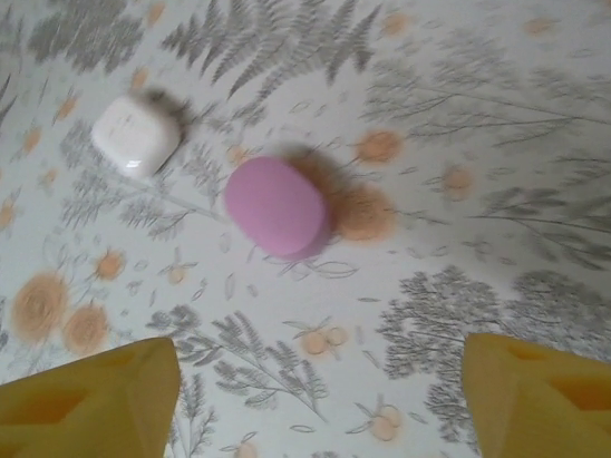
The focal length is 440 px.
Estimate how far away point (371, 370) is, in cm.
20.1
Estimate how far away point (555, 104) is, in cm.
21.7
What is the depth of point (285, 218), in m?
0.211
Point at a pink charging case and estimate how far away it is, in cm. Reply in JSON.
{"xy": [273, 204], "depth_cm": 21.6}
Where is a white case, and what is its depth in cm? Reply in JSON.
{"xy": [135, 135], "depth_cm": 26.3}
